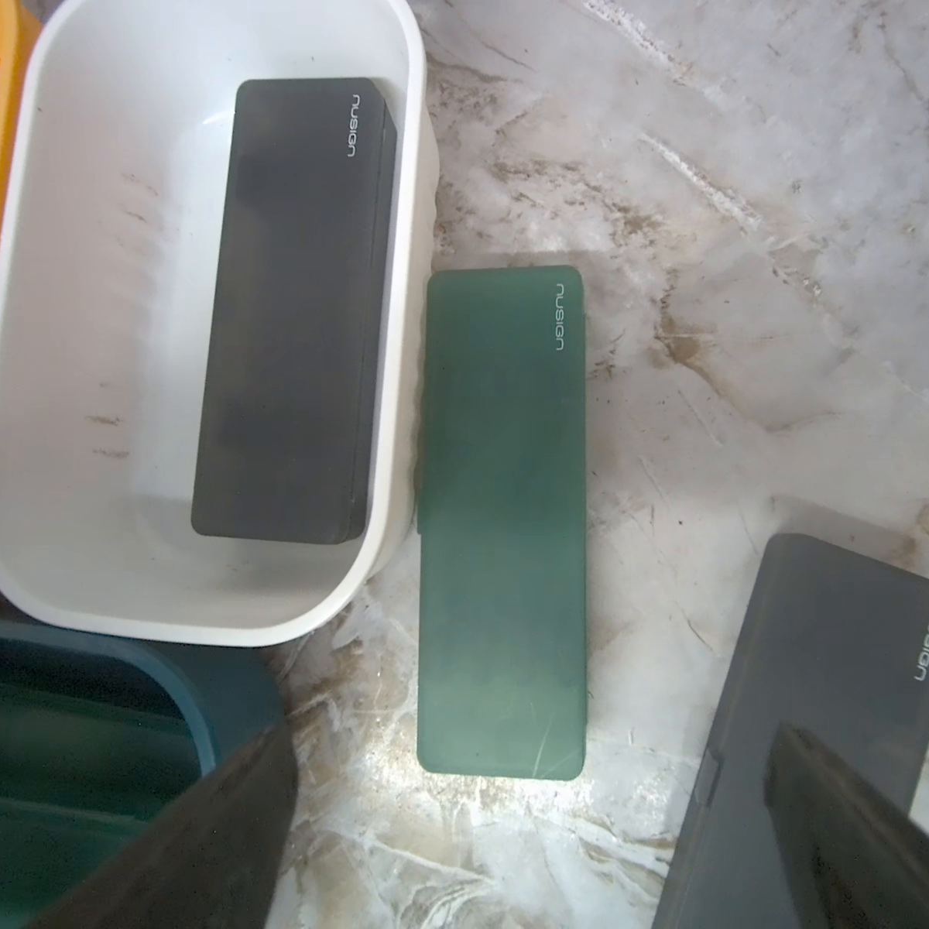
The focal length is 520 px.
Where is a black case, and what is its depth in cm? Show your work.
Position in the image: (296, 306)
Edge pixels: (277, 541), (319, 78)
Apparent span = sqrt((319 - 277)^2 + (541 - 78)^2) = 465 px
Physical span: about 19.4 cm
Distance from the camera = focal length * physical span / apparent span = 520 * 19.4 / 465 = 21.7 cm
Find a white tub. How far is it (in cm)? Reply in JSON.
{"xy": [3, 322], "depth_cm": 19.9}
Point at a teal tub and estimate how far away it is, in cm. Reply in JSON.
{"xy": [146, 656], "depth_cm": 18.1}
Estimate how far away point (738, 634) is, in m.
0.228
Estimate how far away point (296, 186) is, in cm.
23.2
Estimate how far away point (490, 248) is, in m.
0.253
